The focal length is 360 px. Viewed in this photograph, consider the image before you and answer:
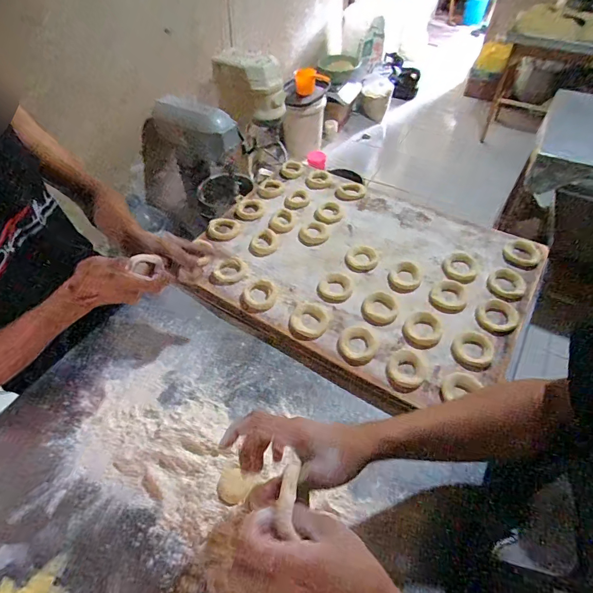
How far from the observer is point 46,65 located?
1646 millimetres

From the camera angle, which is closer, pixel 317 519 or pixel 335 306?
pixel 317 519

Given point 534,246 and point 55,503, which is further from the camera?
point 534,246

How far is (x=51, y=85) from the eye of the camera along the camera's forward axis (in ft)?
5.576

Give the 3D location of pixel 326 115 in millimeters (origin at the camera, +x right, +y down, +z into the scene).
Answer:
(217, -1327, 2656)

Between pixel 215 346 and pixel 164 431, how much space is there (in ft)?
0.529

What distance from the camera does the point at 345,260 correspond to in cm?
69.2

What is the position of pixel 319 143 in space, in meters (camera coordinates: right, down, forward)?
(0.171, -1.141, 2.715)

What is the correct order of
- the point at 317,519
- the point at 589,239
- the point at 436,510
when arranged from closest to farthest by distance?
the point at 317,519
the point at 436,510
the point at 589,239

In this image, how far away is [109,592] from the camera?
423 millimetres

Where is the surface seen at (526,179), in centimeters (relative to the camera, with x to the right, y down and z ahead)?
(85.6, -43.6, 135.2)

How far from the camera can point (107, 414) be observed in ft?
1.808

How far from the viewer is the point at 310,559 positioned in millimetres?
295

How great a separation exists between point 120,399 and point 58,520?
16.4cm

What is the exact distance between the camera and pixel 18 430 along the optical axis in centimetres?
53.3

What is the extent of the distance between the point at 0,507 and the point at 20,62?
1903mm

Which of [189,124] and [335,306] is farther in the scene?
[189,124]

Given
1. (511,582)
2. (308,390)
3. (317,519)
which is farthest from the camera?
(308,390)

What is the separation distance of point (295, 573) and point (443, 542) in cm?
23.9

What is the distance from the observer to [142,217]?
5.609ft

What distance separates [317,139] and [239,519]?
2.646m

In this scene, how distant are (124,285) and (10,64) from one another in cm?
179.6

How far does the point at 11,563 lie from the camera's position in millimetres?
439
